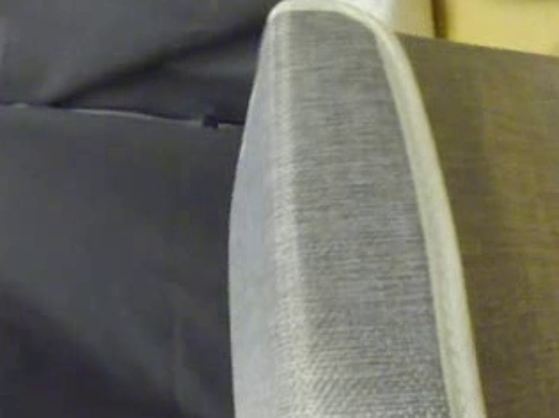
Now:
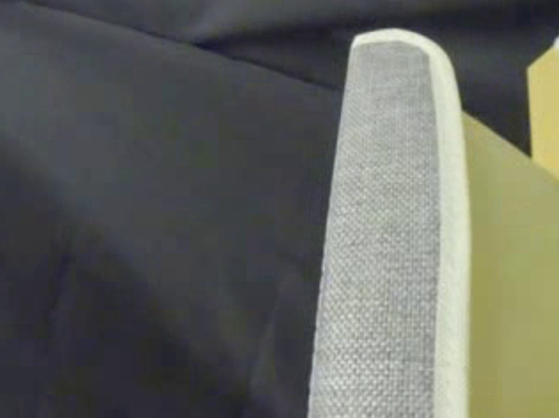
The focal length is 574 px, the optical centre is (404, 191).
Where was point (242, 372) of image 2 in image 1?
[164, 388]
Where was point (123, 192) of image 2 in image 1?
[19, 248]
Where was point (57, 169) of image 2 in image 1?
out of view
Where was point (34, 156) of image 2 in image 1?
out of view
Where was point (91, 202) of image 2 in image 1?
out of view
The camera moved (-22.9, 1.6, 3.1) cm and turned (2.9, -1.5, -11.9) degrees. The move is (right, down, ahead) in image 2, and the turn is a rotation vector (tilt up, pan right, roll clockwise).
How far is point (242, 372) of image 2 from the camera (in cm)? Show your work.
Same point in image 1: (164, 388)
Lens distortion: too large to triangulate
Estimated depth ≈ 80.7 cm
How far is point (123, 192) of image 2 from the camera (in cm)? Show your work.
Same point in image 1: (19, 248)
Lens distortion: too large to triangulate
Estimated depth ≈ 80.9 cm
